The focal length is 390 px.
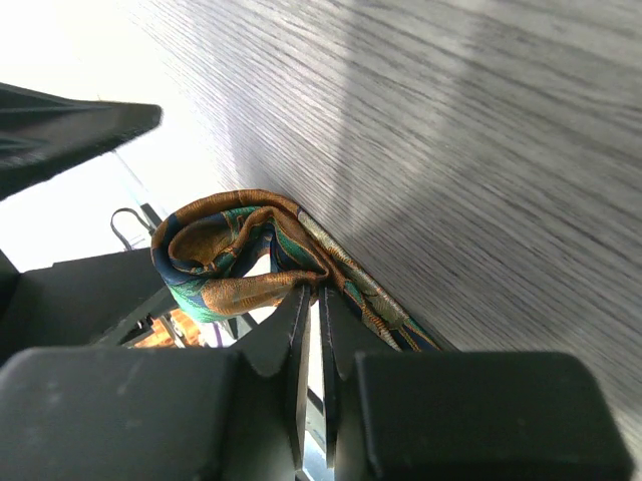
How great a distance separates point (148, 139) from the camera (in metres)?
0.29

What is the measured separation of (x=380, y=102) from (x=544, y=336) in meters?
0.06

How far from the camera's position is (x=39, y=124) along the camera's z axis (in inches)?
4.61

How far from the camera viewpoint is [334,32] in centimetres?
8.4

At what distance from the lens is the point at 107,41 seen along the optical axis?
234 millimetres

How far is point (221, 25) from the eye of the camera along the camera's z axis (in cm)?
11.9

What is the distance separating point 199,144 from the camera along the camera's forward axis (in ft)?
0.66

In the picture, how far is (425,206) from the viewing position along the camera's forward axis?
9.1cm

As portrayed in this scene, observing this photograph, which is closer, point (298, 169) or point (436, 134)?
point (436, 134)

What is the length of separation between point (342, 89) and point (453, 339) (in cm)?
7.3

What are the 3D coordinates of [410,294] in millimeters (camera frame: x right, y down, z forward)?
(26, 16, 116)

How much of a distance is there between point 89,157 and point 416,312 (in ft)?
0.36

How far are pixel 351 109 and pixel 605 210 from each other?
56 millimetres

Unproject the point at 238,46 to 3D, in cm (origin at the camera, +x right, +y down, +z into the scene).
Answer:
(-2.6, -5.9, 11.8)

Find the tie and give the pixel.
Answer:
(231, 251)

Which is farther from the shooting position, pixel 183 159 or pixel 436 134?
pixel 183 159

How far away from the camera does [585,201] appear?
61 mm

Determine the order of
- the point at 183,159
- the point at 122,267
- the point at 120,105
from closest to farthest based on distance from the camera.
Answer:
the point at 120,105 → the point at 122,267 → the point at 183,159
